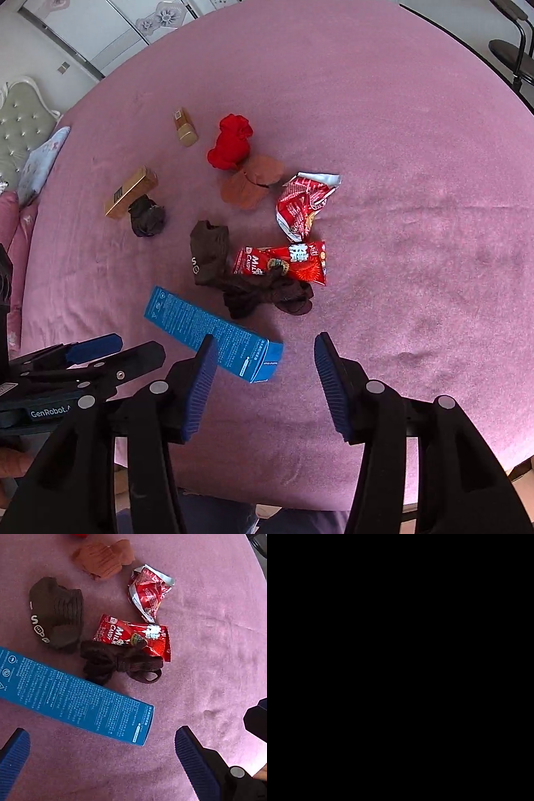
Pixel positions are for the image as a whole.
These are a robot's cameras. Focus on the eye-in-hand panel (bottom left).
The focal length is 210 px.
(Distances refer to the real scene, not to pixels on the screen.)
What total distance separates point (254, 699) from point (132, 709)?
299 mm

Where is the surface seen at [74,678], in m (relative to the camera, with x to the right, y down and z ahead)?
(-0.051, 0.009, 0.176)

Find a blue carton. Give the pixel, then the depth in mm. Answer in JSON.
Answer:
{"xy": [67, 696], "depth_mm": 172}

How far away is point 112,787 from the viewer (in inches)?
8.95

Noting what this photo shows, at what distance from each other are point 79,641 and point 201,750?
7.26 inches

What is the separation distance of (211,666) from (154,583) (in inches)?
6.03

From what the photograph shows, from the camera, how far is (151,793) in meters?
0.248

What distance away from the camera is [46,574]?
0.227 metres

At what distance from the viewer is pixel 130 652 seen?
9.42 inches

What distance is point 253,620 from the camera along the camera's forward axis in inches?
16.21

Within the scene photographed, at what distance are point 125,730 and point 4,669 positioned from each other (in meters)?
0.122

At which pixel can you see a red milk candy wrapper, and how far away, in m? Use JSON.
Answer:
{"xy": [135, 636], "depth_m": 0.245}

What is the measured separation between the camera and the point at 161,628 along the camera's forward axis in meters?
0.263

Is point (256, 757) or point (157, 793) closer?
point (157, 793)

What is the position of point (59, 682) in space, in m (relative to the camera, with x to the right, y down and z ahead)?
(-0.063, 0.013, 0.170)

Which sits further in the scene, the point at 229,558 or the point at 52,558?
the point at 229,558

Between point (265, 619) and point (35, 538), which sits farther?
point (265, 619)

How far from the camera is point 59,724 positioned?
0.698 feet

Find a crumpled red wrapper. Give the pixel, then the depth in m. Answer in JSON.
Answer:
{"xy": [149, 590], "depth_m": 0.266}

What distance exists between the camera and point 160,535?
0.321 metres
